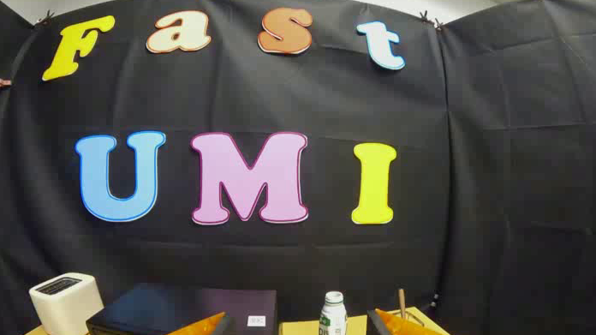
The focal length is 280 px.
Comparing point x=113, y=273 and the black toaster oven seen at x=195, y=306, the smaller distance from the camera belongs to the black toaster oven seen at x=195, y=306.
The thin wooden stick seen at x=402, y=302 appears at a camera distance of 56.4 cm.
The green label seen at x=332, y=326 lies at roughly 48.4 cm from the camera.
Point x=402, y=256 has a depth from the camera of 93.6 cm.
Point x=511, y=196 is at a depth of 79.2 cm.
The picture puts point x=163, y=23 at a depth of 86.5 cm.
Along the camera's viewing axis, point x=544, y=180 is 67.8 cm out.
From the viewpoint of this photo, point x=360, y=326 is 63.4 cm away.
